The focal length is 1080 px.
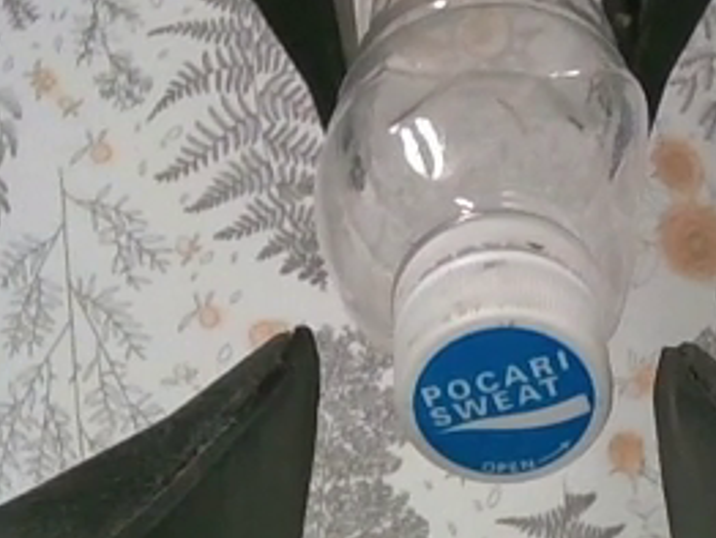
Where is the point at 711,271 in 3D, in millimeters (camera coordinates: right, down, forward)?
(181, 2, 532)

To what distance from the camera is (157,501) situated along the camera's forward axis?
0.092 m

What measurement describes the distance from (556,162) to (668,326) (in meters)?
0.376

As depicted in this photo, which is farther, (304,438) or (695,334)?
(695,334)

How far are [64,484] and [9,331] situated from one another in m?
0.389

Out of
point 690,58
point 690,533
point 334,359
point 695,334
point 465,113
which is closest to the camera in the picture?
point 690,533

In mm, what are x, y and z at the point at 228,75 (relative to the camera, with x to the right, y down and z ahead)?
(-60, -92, 518)

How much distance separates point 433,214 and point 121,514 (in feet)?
0.273

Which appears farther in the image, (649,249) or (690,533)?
(649,249)

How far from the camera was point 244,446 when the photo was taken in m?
0.108

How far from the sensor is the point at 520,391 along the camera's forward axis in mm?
141

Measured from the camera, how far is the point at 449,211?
16.0cm

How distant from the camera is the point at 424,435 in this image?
0.145 metres

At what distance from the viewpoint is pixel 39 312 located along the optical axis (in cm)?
47.4

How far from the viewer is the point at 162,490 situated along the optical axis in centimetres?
9.5

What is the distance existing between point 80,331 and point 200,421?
1.228 feet

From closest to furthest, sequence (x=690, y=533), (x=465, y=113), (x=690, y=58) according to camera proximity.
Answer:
1. (x=690, y=533)
2. (x=465, y=113)
3. (x=690, y=58)

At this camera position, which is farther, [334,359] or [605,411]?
[334,359]

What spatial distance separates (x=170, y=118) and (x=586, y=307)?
389 millimetres

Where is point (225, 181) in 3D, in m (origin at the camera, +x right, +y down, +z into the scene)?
(-0.059, -0.040, 0.503)

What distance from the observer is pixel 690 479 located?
119 mm

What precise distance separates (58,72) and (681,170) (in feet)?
1.013

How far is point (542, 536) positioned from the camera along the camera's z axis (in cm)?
48.1
